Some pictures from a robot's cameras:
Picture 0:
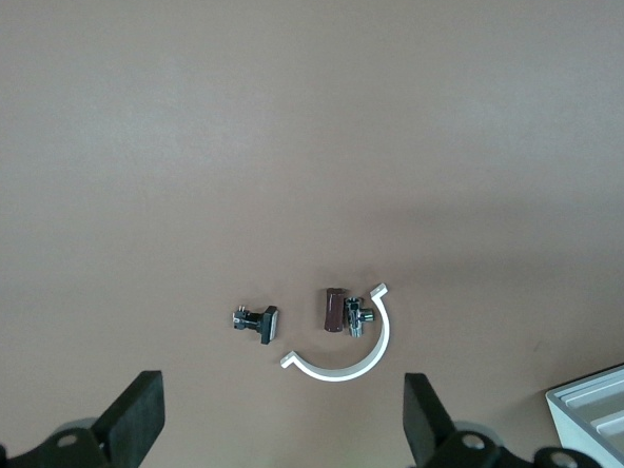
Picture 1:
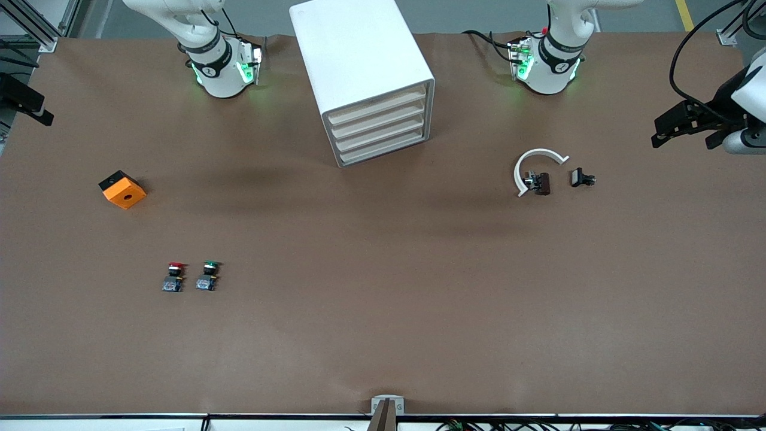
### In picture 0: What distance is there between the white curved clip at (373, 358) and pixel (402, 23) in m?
0.481 metres

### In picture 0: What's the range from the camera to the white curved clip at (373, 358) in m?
0.619 metres

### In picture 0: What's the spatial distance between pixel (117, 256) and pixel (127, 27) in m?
0.320 metres

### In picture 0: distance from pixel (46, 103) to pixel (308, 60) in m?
0.369 metres

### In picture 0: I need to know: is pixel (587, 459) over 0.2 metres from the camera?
no

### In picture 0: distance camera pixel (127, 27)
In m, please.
0.551 metres

